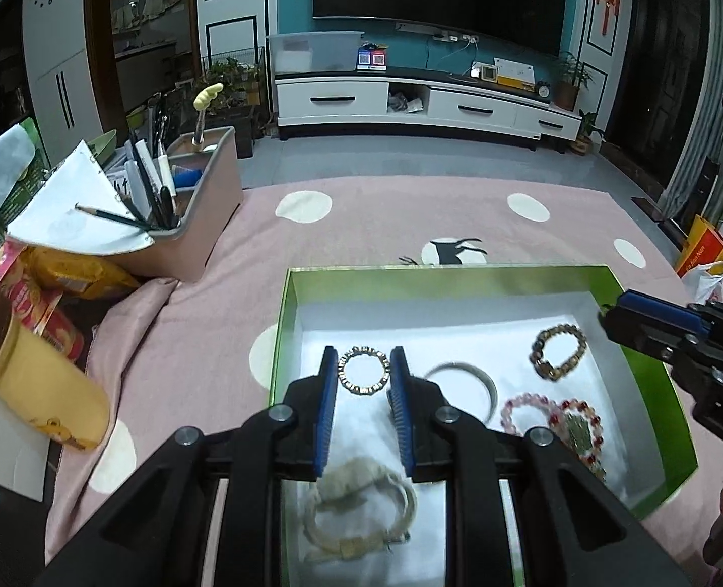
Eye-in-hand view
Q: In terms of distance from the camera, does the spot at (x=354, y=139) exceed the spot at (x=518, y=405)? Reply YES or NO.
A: YES
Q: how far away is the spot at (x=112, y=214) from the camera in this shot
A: ~0.19 m
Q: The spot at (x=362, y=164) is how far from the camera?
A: ~1.38 m
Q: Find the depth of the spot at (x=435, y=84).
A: ~1.38 m
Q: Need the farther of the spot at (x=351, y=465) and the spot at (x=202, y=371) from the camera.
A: the spot at (x=202, y=371)
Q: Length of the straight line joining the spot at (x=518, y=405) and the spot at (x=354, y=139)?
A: ~1.68 m
